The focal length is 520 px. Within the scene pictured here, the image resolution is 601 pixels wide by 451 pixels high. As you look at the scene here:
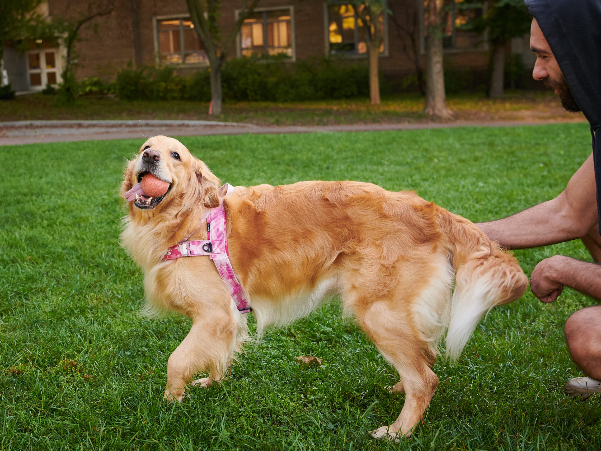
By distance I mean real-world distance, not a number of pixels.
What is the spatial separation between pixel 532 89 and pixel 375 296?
93.0 feet

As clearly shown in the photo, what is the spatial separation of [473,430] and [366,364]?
761 mm

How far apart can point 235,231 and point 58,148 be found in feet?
31.2

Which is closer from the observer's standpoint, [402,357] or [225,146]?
[402,357]

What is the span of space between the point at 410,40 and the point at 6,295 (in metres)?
27.9

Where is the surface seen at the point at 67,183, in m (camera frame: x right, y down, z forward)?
(-3.37, -0.61, 7.57)

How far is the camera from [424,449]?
7.70ft

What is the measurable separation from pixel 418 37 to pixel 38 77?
78.1 feet

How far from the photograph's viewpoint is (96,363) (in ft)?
9.90

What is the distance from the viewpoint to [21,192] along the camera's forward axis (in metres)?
6.97

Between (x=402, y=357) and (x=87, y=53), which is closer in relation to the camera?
(x=402, y=357)

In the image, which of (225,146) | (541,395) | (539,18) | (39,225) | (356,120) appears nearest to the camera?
(539,18)

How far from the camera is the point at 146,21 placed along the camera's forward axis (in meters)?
30.2

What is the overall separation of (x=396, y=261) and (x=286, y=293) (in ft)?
2.15

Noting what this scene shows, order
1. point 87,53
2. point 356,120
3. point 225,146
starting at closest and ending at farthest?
point 225,146 → point 356,120 → point 87,53

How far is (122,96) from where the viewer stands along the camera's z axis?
1049 inches

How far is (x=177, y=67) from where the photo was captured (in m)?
29.6

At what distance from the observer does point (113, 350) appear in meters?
3.17

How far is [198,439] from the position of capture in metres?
2.43

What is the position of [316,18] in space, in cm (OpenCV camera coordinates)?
(86, -1127, 2852)

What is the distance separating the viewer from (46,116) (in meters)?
19.0

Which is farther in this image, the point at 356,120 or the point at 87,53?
the point at 87,53

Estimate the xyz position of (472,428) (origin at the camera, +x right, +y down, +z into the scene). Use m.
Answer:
(0.81, 0.95, 2.46)
